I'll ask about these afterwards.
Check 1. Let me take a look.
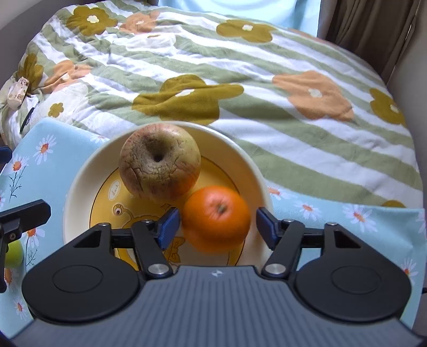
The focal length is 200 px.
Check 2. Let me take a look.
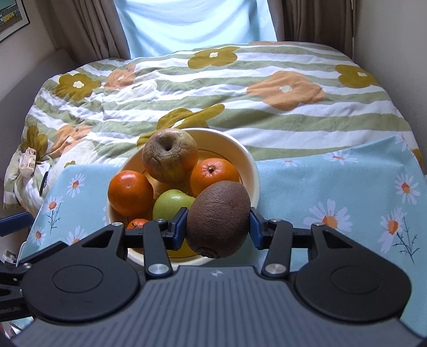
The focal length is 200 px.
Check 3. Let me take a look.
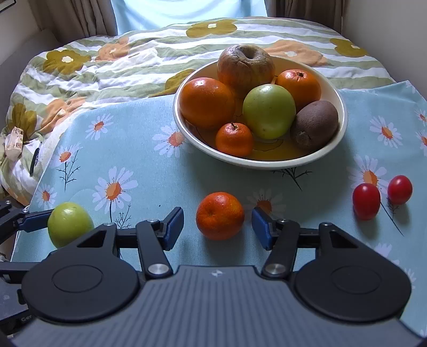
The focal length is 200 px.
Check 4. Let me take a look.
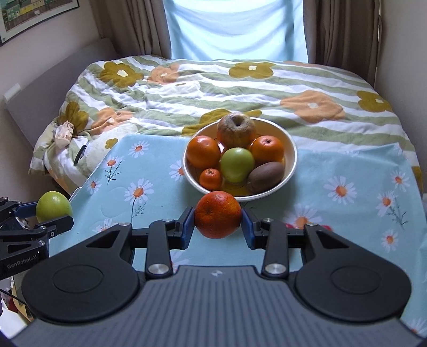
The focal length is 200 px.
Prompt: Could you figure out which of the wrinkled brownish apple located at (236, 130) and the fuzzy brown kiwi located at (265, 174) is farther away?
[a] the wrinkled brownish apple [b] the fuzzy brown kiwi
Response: [a] the wrinkled brownish apple

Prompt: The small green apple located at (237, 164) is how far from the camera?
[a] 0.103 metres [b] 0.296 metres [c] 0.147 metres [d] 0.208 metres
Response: [b] 0.296 metres

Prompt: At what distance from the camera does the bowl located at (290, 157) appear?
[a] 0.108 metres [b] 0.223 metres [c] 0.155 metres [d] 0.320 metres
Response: [d] 0.320 metres

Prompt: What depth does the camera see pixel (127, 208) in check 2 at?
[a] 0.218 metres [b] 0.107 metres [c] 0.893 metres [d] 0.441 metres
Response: [a] 0.218 metres

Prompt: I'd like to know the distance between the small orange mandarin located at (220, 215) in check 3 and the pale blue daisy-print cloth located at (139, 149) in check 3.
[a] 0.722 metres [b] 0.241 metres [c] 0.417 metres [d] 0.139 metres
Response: [d] 0.139 metres

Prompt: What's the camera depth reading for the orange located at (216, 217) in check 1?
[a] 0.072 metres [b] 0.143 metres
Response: [b] 0.143 metres

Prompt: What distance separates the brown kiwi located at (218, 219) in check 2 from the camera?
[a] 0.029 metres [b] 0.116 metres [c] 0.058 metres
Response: [b] 0.116 metres

